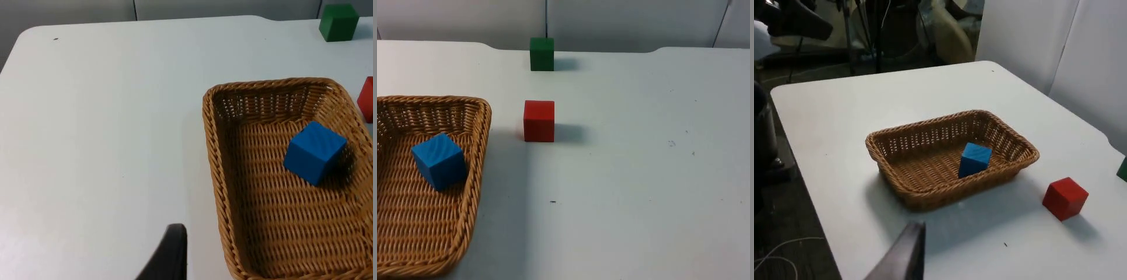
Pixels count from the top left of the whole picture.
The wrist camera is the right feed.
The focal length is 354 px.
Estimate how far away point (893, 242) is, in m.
0.547
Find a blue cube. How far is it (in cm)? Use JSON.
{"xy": [975, 159], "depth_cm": 63.7}
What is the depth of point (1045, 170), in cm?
74.5
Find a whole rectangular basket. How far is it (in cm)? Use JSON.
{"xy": [951, 157], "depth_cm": 73.1}
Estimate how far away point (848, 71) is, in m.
2.803
